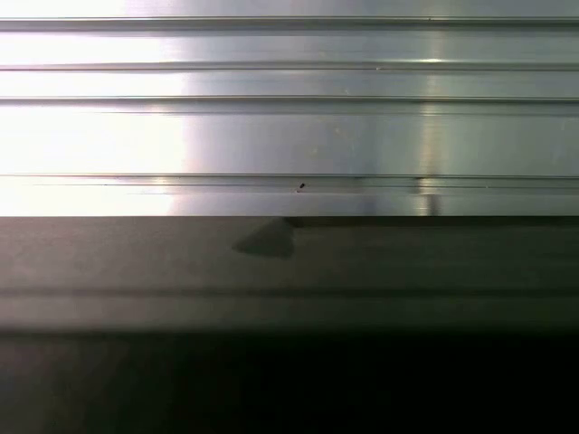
Prompt: What's the distance from my viewpoint to pixel (301, 89) (cm)? A rough figure will do. Leave out the unit.
Response: 19

Prompt: Looking at this photo, what's the depth of pixel (67, 111) (cm)? A rough figure will do. Leave out the unit.
Response: 20

Prompt: Does pixel (200, 42) fall at a range of less than 10 centimetres from the camera?
Response: No.

Prompt: Find the distance between pixel (98, 79) and the camera. Give it in cm. A rough figure will do. Leave out the unit.
Response: 19

Prompt: how far away is pixel (280, 88) from the camera in this shot
Give it in cm. A rough figure will do. Leave out the unit.
Response: 19

Prompt: the depth at pixel (312, 90) (cm)? A rough figure will do. Leave out the unit.
Response: 19

